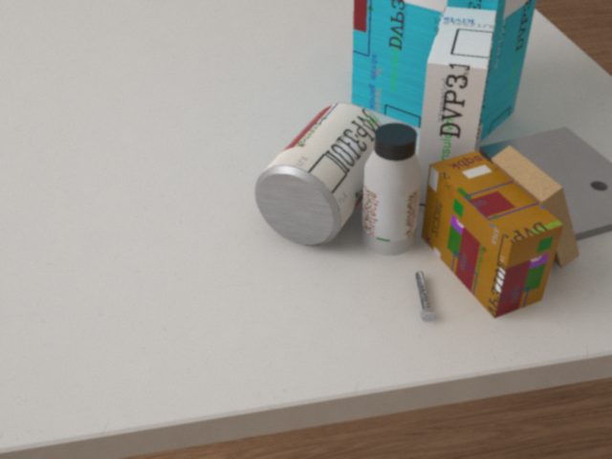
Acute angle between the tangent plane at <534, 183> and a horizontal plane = 26°
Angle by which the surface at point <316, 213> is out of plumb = 0°
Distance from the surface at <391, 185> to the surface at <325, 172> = 5 cm
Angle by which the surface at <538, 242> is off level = 90°
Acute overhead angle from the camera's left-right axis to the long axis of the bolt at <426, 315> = 89°
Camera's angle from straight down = 50°
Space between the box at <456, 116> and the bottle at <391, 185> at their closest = 2 cm
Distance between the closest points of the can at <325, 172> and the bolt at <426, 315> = 7 cm
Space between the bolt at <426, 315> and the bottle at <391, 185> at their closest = 3 cm
